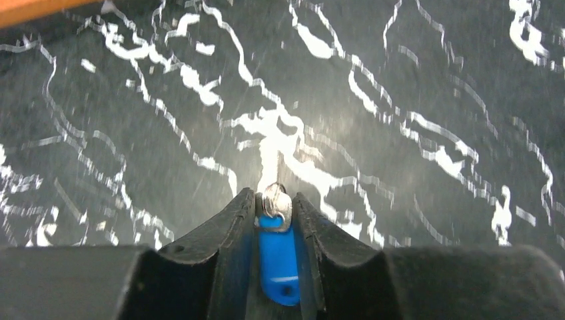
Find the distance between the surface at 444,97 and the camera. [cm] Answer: about 16.3 cm
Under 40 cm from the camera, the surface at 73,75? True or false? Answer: true
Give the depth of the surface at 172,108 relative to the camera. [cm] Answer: about 16.2 cm
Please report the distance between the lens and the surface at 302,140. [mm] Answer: about 159 mm
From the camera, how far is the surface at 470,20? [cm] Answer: about 17.1 cm
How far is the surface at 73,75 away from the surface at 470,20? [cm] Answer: about 23.7 cm
